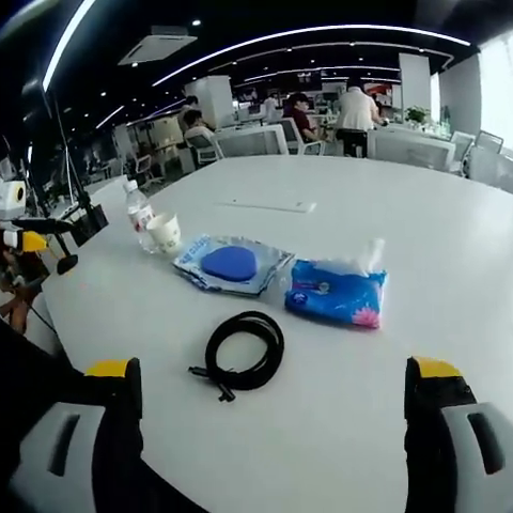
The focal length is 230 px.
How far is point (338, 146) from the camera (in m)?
2.63
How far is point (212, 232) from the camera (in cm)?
53.8
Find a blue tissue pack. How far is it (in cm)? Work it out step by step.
Position in the image: (342, 298)
Opposite edges: (331, 319), (337, 273)
Size in pixels = √((337 - 331)² + (319 - 273)²) = 46 px
True size ≈ 6.1 cm
Depth = focal length × true size / size in pixels = 230 × 6.1 / 46 = 30.5 cm
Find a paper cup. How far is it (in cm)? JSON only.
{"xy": [165, 230], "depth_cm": 43.3}
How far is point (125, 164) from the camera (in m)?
4.03
